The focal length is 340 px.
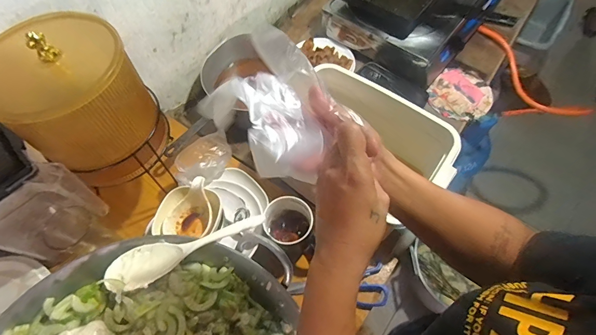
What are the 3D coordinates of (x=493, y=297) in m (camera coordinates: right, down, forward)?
(0.158, 0.105, 0.274)

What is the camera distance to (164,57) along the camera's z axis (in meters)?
0.754

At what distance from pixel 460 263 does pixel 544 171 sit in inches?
66.78

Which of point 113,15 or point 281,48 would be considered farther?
point 113,15

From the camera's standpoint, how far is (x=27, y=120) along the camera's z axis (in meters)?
0.408

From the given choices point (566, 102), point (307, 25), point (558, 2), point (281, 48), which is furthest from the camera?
point (566, 102)

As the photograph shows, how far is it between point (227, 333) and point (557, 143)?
6.063ft

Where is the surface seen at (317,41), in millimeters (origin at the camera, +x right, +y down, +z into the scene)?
(58, -363, 977)

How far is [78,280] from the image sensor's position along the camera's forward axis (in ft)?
1.671

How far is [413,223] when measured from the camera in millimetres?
377

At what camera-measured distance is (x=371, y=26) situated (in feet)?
2.865

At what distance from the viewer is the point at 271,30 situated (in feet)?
0.976

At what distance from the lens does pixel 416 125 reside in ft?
2.205

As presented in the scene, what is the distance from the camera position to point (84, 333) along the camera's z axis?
432 mm

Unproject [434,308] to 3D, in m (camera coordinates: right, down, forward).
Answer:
(0.450, 0.463, 1.112)

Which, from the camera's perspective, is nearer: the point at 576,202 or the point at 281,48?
the point at 281,48

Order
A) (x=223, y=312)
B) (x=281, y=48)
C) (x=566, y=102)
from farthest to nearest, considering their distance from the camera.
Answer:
(x=566, y=102)
(x=223, y=312)
(x=281, y=48)

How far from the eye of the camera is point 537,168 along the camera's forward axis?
172.0cm

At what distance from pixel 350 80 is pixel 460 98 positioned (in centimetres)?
36.5

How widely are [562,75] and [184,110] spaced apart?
6.408 ft

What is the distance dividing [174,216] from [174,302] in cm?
16.9

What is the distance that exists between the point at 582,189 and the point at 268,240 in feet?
6.134

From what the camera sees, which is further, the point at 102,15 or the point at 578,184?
the point at 578,184
